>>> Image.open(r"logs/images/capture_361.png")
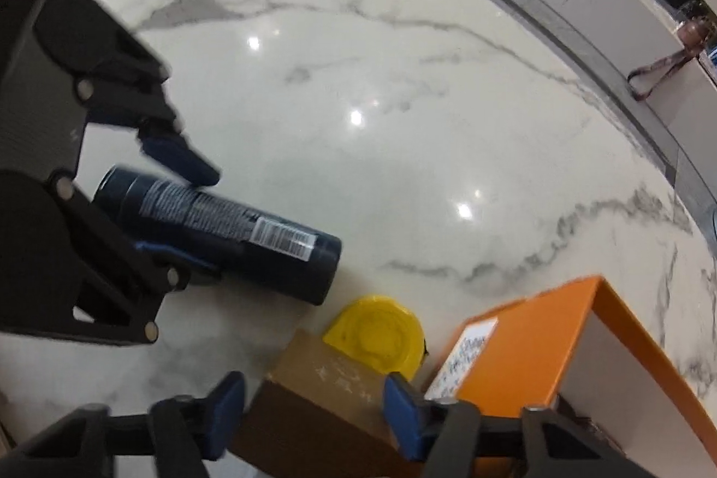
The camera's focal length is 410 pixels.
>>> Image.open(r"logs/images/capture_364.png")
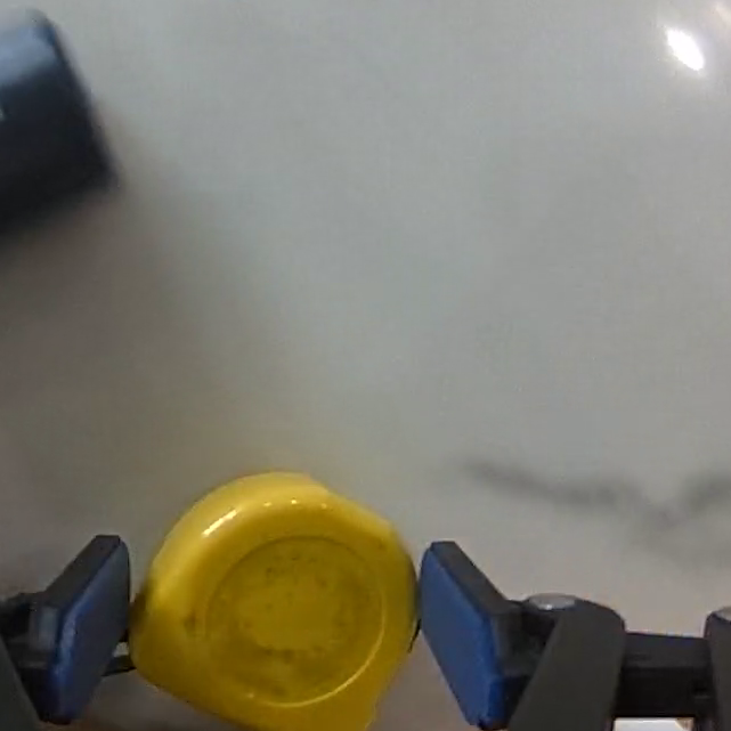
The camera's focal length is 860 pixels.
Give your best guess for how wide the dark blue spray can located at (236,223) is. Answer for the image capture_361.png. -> 1.3 inches wide.
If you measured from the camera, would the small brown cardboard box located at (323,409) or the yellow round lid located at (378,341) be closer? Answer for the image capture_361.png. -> Pretty sure it's the small brown cardboard box.
